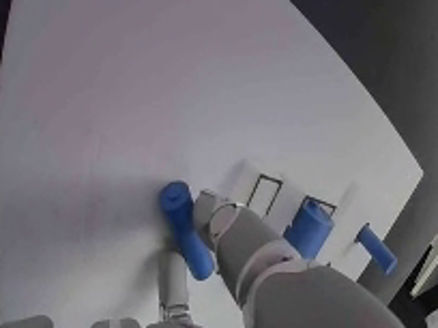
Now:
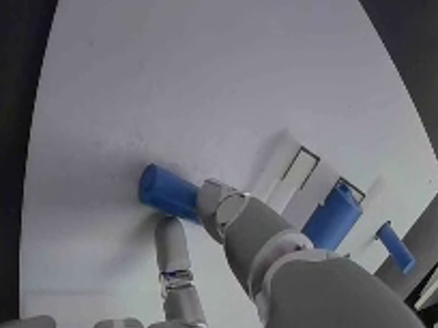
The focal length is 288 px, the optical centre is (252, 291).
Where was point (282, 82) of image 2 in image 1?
[233, 115]
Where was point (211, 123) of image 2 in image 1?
[165, 169]
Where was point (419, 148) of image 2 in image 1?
[391, 147]
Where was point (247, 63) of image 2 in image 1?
[194, 104]
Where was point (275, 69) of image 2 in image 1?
[224, 104]
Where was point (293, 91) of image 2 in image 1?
[246, 120]
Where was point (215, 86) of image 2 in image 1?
[164, 134]
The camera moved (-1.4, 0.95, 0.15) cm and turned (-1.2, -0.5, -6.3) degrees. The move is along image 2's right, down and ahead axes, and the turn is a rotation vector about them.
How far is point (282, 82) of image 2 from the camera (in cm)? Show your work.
Match in image 1: (233, 115)
Lens distortion: too large to triangulate
Depth by eye ≈ 11.8 cm
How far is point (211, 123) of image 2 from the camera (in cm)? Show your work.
Match in image 1: (165, 169)
Lens distortion: too large to triangulate
Depth by eye ≈ 11.5 cm
